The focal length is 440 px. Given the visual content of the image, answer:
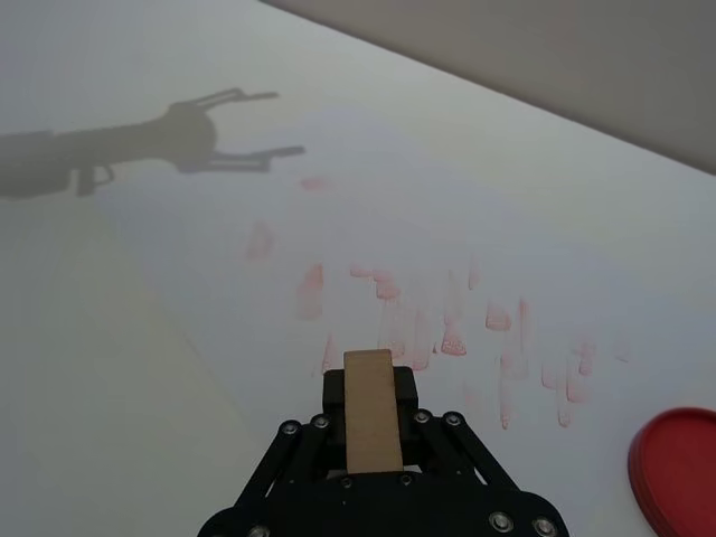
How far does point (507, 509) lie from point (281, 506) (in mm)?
53

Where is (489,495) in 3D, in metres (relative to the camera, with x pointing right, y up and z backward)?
(0.031, -0.054, -0.104)

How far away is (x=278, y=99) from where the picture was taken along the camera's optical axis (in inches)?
14.41

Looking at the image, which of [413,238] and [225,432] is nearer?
[225,432]

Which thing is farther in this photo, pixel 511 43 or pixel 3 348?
pixel 511 43

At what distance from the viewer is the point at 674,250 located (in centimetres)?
26.3

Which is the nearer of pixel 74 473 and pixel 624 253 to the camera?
pixel 74 473

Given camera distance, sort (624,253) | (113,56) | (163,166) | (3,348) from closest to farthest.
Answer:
(3,348), (624,253), (163,166), (113,56)

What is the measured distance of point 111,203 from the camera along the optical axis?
0.893ft

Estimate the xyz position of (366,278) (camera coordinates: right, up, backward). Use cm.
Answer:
(0.3, -0.5, -23.8)

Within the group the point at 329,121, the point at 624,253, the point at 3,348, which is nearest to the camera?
the point at 3,348

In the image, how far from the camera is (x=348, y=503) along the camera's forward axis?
10.3 centimetres

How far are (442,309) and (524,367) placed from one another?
1.88 inches

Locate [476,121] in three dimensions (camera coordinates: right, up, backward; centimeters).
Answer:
(9.2, 11.8, -35.0)

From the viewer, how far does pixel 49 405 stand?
18.7 centimetres

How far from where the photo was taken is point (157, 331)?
0.213 m

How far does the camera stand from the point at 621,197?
0.292m

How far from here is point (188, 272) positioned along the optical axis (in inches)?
9.35

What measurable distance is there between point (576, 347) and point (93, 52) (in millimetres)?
484

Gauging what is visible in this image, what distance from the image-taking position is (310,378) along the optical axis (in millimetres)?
198

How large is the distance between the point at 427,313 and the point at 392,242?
0.172 ft

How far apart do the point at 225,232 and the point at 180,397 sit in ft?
0.339

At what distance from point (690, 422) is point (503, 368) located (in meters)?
0.076
